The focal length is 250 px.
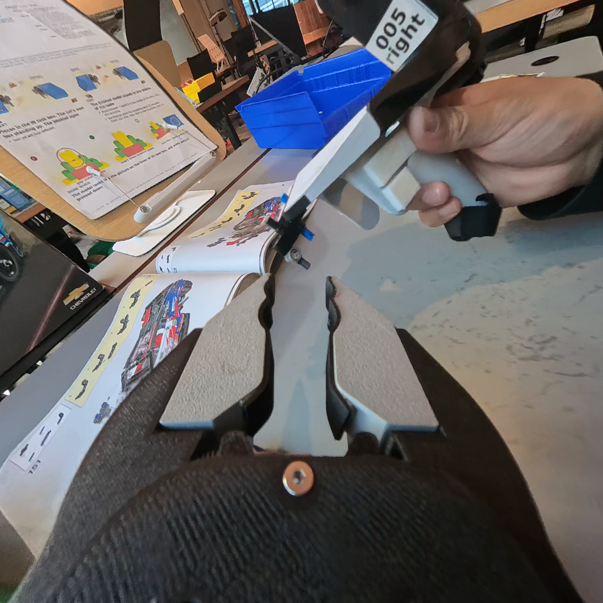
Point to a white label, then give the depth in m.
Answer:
(398, 33), 0.172 m

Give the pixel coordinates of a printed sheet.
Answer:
[82, 107]

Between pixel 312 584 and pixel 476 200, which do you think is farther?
pixel 476 200

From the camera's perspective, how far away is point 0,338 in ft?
1.175

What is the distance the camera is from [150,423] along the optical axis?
0.207 feet

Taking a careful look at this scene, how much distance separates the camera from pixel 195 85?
1.983 metres

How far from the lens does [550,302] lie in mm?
177

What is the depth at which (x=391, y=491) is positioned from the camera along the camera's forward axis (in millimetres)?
48

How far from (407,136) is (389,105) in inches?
0.97

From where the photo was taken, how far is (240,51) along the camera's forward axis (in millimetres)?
3685

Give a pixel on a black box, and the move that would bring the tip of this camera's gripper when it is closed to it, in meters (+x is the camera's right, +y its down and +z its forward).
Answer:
(65, 303), offset (-0.377, 0.019, 0.252)

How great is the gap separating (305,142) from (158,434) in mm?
610

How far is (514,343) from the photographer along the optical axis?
169 millimetres

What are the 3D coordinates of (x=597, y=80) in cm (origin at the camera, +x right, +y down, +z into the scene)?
(16.9, -12.7, 14.5)

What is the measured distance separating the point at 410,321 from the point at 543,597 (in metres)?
0.177

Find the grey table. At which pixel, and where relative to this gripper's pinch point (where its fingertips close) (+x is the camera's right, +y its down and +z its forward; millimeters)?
(489, 326), offset (135, 33, 28)

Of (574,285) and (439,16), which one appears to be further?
(574,285)

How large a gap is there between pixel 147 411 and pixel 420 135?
178mm

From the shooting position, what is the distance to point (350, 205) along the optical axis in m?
0.174

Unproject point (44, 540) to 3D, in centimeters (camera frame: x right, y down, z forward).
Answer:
(-18.8, 17.4, 18.5)

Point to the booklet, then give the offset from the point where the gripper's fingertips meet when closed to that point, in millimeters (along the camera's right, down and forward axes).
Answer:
(156,326), offset (-155, 42, 119)

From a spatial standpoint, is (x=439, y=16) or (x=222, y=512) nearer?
(x=222, y=512)
